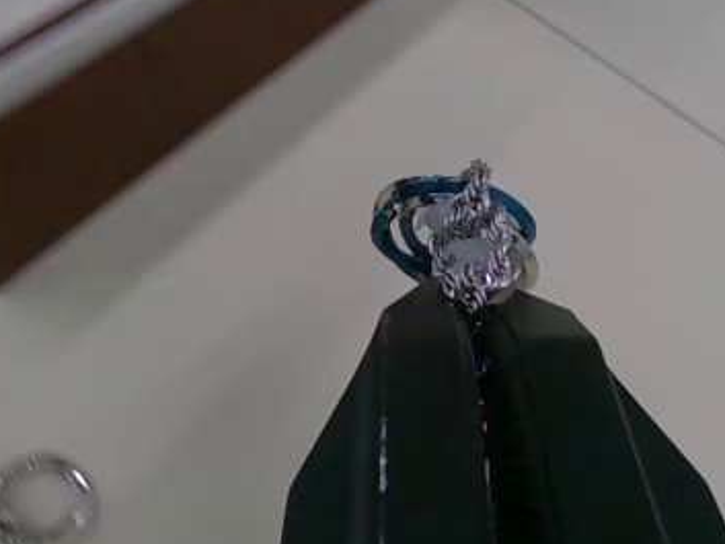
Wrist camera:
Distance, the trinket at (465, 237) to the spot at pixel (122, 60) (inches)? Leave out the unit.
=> 4.0
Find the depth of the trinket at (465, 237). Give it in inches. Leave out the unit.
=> 3.6
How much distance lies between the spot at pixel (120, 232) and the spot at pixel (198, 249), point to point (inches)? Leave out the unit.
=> 0.7
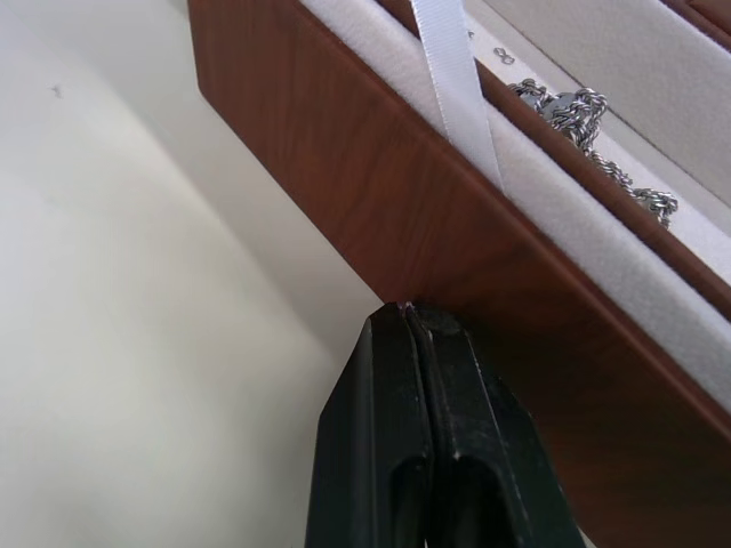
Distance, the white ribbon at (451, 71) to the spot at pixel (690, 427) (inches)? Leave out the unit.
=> 2.5
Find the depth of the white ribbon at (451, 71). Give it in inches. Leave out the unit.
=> 2.6
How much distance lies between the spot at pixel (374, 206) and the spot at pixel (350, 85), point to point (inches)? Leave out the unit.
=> 0.9
